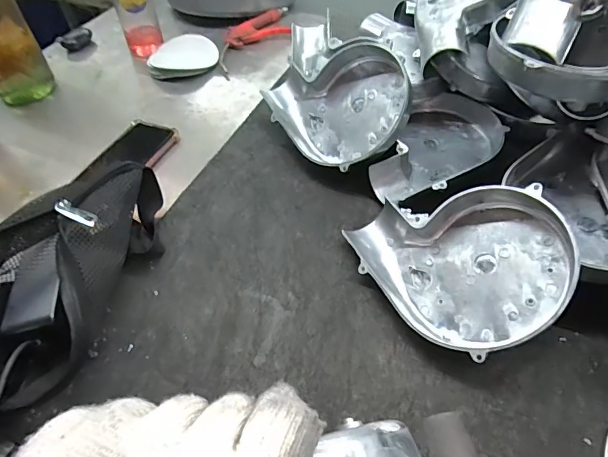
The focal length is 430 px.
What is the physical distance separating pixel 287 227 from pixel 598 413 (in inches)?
12.93

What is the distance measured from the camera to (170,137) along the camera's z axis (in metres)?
0.603

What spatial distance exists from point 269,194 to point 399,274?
0.610ft

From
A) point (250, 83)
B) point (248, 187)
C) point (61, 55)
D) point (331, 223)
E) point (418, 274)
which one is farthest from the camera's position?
point (61, 55)

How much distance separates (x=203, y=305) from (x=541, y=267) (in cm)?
31.1

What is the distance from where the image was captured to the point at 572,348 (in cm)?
37.8

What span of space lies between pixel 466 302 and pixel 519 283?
0.155 ft

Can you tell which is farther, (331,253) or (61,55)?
(61,55)

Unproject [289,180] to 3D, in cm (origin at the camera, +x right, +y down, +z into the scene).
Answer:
(-1.9, -6.0, 53.1)

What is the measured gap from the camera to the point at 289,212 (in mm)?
498

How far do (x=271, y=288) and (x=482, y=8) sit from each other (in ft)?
1.396

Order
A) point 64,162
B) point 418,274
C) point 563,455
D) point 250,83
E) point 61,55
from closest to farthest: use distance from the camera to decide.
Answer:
point 563,455 → point 418,274 → point 64,162 → point 250,83 → point 61,55

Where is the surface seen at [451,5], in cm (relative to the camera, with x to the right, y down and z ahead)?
(18.7, -28.4, 54.2)

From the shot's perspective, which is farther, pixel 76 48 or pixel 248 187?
pixel 76 48

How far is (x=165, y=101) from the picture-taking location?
0.655 meters

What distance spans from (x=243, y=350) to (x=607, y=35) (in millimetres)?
437

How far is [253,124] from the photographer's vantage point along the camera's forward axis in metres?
0.616

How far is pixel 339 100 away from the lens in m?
0.541

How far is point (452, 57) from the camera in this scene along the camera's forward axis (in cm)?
53.1

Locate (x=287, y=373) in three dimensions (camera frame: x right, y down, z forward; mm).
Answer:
(-15, 128, 377)

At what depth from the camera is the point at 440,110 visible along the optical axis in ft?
1.917

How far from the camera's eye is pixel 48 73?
2.309 feet

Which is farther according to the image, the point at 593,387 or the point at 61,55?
the point at 61,55
